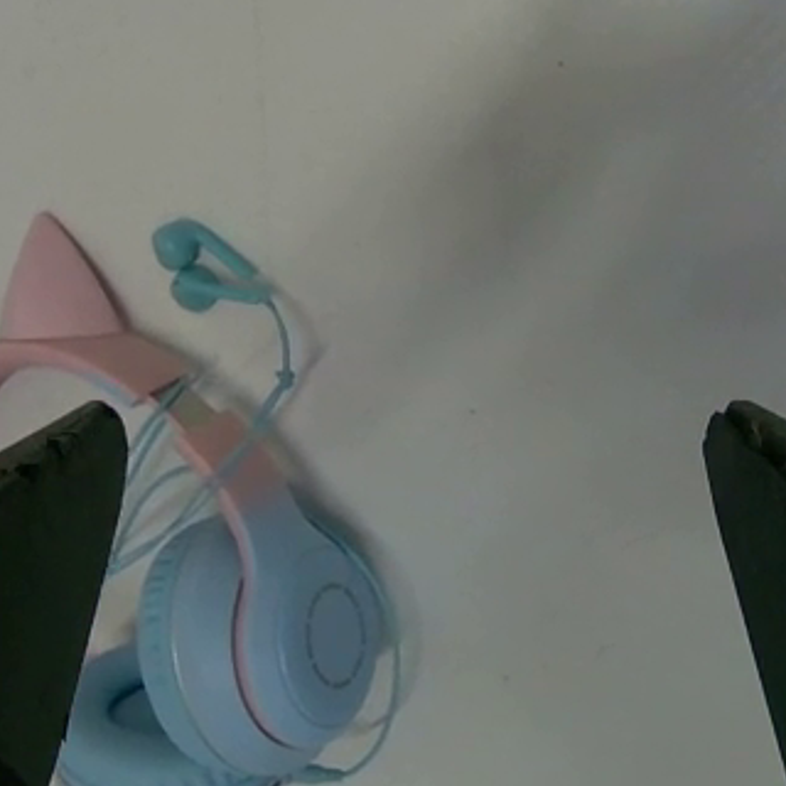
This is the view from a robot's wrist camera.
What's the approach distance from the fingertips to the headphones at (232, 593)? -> Approximately 4.4 centimeters.
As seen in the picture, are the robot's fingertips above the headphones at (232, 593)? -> Yes.
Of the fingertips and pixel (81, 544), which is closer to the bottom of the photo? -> Pixel (81, 544).
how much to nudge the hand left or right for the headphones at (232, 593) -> 5.9 centimeters left.
